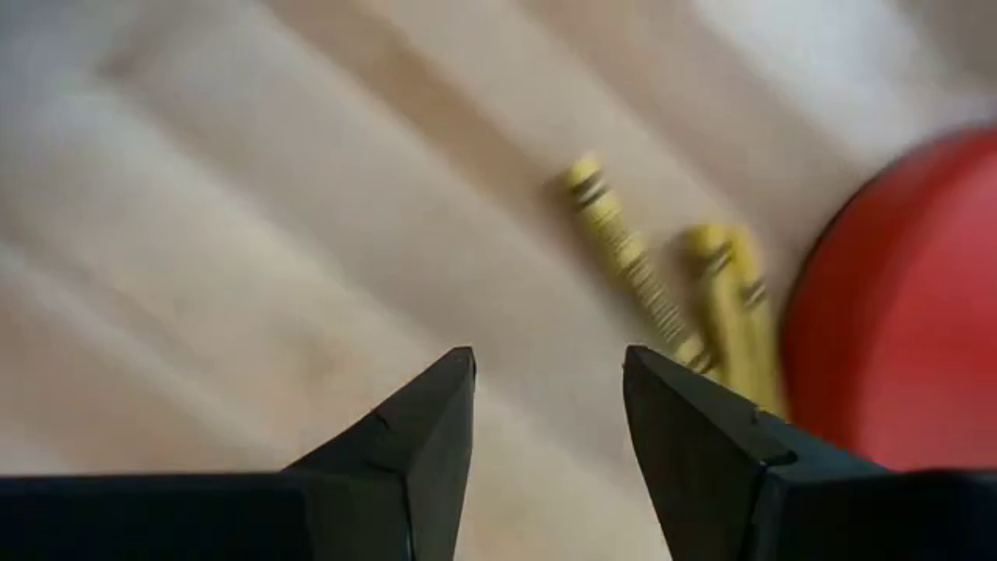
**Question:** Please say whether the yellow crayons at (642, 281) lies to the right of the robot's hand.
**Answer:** Yes.

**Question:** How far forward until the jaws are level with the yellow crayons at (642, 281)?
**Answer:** About 4.7 cm, forward only.

